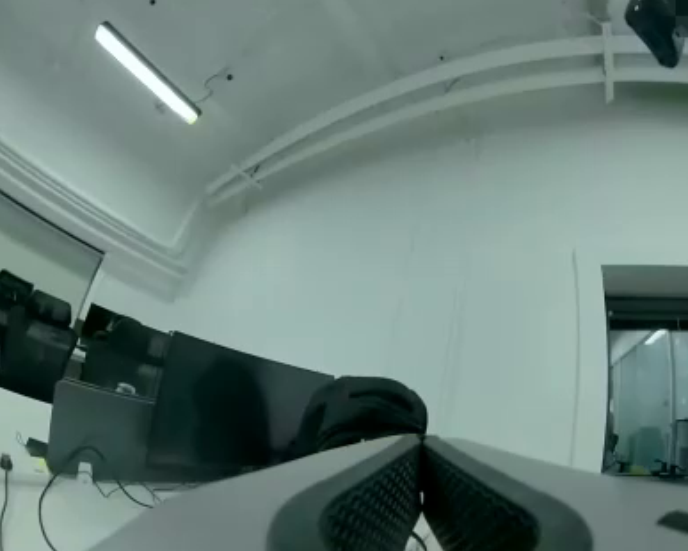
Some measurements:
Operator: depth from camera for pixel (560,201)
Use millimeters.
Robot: The depth is 974 millimeters.
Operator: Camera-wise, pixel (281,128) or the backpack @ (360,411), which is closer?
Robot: Should be the backpack @ (360,411).
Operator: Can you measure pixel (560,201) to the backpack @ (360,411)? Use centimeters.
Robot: They're about 124.2 centimeters apart.
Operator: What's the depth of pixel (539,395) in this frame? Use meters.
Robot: I'd say 0.706 meters.
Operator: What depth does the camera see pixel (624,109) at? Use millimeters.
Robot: Roughly 933 millimeters.
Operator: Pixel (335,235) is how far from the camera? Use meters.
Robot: Pixel (335,235) sits about 1.874 meters away.
